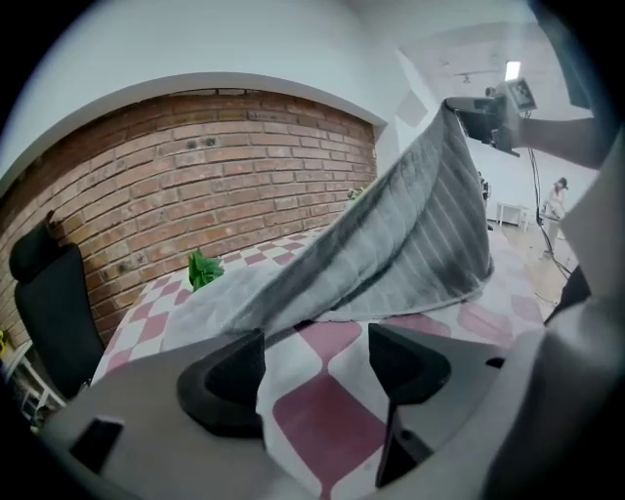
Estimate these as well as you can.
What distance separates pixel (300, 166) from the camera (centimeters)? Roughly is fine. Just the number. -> 66
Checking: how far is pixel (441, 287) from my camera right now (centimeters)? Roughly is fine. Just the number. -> 17
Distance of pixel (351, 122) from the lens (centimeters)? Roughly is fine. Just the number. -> 77
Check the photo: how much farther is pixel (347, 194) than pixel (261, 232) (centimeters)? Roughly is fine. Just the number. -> 25
